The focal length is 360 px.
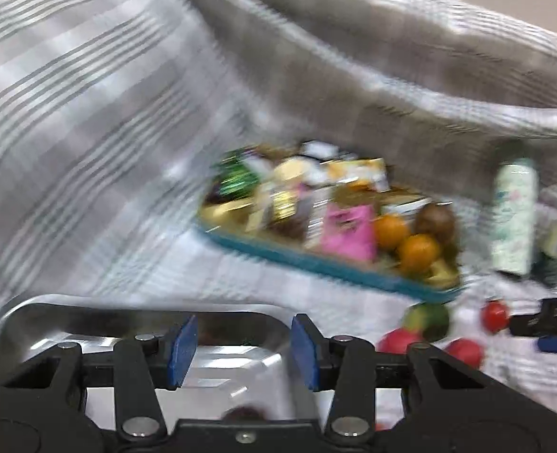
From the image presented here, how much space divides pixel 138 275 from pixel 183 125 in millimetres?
192

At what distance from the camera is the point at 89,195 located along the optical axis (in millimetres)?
297

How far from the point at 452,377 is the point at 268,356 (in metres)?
0.199

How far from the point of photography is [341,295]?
0.334 m

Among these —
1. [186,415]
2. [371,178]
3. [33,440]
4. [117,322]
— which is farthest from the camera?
[371,178]

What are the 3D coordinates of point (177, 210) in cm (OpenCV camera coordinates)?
(-11.1, -1.8, 38.3)

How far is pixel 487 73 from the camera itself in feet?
1.306

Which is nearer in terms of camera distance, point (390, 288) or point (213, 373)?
point (213, 373)

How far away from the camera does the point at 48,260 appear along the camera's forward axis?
0.269 m

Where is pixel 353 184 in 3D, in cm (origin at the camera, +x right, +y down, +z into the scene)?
(9.7, -5.3, 44.7)

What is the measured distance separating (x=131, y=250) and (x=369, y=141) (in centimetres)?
35.8

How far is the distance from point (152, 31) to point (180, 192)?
0.663 feet

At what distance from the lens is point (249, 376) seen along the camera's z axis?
24.8 centimetres

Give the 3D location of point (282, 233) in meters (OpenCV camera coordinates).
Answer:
(0.004, 0.007, 0.349)

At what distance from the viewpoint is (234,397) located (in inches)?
9.13

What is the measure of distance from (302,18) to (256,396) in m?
0.462

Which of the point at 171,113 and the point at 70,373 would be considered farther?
the point at 171,113

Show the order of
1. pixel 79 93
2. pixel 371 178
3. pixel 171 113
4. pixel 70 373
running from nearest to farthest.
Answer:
pixel 70 373 → pixel 79 93 → pixel 171 113 → pixel 371 178

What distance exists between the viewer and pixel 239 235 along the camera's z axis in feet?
1.148

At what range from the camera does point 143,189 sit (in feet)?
1.159

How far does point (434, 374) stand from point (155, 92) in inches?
14.98

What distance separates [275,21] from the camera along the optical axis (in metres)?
0.400

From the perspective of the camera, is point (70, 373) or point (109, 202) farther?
point (109, 202)
